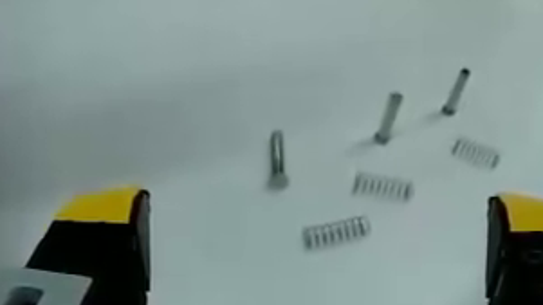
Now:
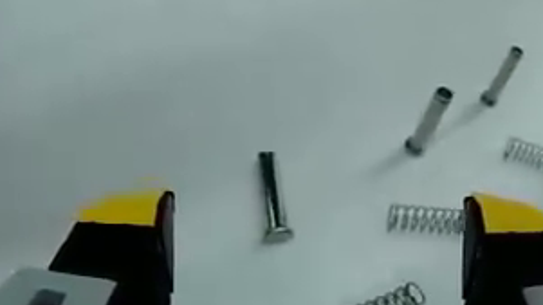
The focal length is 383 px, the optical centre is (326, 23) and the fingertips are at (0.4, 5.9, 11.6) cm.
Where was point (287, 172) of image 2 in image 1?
[289, 144]
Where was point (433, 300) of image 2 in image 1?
[380, 236]
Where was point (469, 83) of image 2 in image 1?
[433, 98]
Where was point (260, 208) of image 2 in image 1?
[268, 166]
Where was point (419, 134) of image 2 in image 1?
[384, 129]
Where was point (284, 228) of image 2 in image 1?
[283, 175]
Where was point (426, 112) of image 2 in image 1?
[386, 112]
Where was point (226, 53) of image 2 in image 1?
[252, 70]
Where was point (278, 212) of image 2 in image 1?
[281, 166]
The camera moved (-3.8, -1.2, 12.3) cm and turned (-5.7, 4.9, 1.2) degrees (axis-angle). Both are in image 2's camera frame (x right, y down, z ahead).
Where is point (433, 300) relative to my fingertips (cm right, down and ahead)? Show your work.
Match in image 1: (380, 236)
Lens distortion: too large to triangulate
Depth by eye ≈ 16.9 cm
Right of the camera ≈ 6.1 cm
Down from the camera ≈ 15.7 cm
Offset = (right, down, depth) − fingertips = (6.1, 15.7, 16.9) − (0.4, 5.9, 11.6) = (5.7, 9.8, 5.3) cm
Would closing now pinch that exact spot? no
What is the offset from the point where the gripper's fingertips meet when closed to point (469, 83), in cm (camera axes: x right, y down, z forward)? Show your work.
Match in image 1: (433, 98)
Lens distortion: small
Corrected for the turn = (433, 98) rotated by (5.7, -4.9, -1.2) degrees = (398, 56)
Disparity in x = 398 − 469 = -71 px
Pixels from centre = 398 − 326 = 72 px
Depth = (focal length × move right − pixels from centre × move ahead) ÷ disparity = (383 × (-3.8) − 72 × 12.3) ÷ (-71) = (-1455.4 − 885.6) ÷ (-71) = -2341 ÷ (-71) = 33.0 cm
Right of the camera ≈ 13.2 cm
Down from the camera ≈ 5.5 cm
Offset = (right, down, depth) − fingertips = (13.2, 5.5, 33.0) − (0.4, 5.9, 11.6) = (12.8, -0.4, 21.4) cm
Would closing now pinch that exact spot? no
